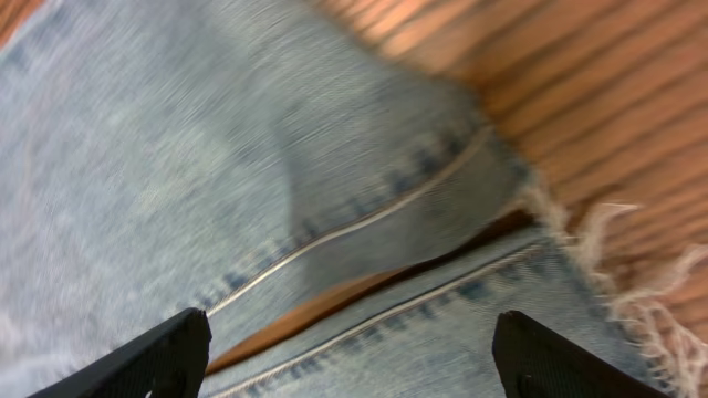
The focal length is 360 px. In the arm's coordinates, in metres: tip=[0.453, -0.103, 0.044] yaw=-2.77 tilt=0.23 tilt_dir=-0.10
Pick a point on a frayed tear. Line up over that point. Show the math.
Frayed tear: at (675, 349)
Where the gripper would land: (376, 245)
Offset right in the image: about 0.109 m
Offset up in the image: about -0.029 m
Image right, in the arm's axes = (cos(yaw), sin(yaw)) = (cos(-2.77), sin(-2.77)) = (-0.932, -0.363)
Image up, in the arm's axes = (-sin(yaw), cos(yaw)) = (0.363, -0.932)
Move = offset right * image right + offset up * image up = 0.109 * (-0.932, -0.363) + (-0.029) * (0.363, -0.932) = (-0.112, -0.013) m
New position = tip + move = (0.453, -0.103) + (-0.112, -0.013) = (0.341, -0.116) m
Distance to move = sqrt((-0.112)^2 + (-0.013)^2) = 0.113 m
Lined up before moving (within 0.02 m)? 0.113 >= 0.02, so no
